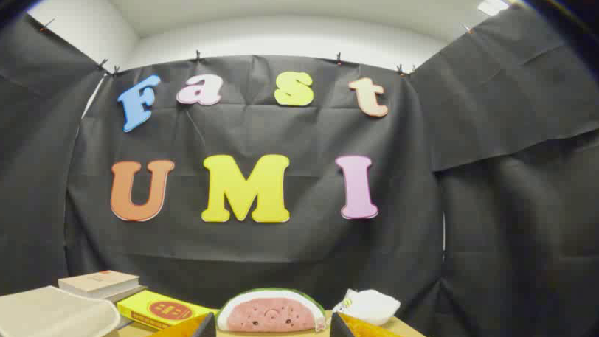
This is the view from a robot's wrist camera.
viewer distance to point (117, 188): 84.6 cm
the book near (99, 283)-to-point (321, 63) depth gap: 74.1 cm
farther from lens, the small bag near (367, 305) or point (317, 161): Point (317, 161)
